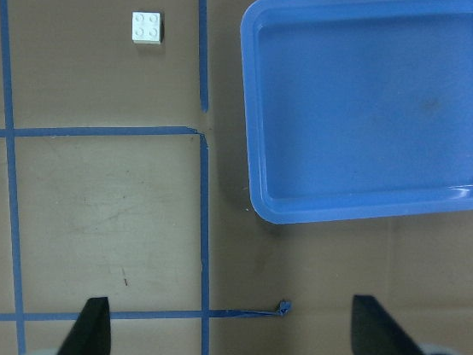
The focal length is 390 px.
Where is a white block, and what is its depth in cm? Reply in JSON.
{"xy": [145, 22], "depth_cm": 47.4}
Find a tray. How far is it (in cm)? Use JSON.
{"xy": [358, 76], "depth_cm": 48.9}
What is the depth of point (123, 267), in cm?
51.2
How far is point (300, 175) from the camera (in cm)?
50.0
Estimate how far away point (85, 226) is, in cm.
50.7
